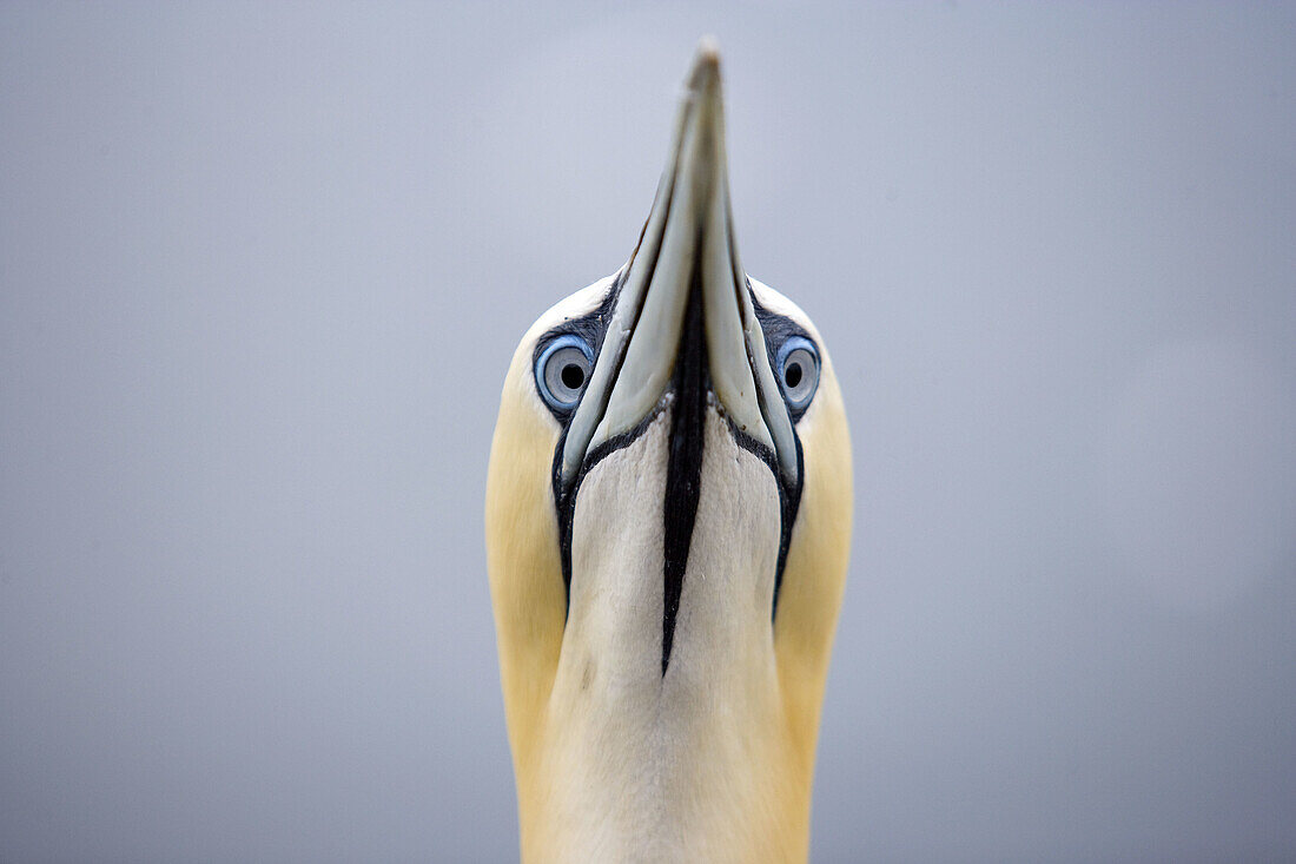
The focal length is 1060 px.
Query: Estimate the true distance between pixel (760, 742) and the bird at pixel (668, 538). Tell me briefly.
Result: Around 0.054 m.
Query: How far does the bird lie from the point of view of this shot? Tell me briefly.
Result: 0.203 m, roughly.
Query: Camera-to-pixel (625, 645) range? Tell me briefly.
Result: 0.207 m.
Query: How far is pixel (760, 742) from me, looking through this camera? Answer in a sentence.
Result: Pixel (760, 742) sits about 0.225 m away.
